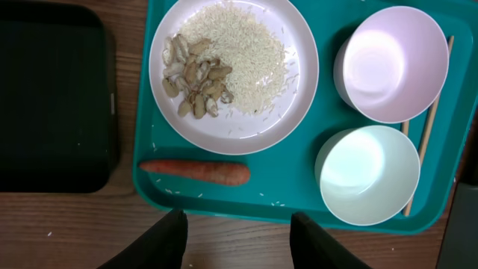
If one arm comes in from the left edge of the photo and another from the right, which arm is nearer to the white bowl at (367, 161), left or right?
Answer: right
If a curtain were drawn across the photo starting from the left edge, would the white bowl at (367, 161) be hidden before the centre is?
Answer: no
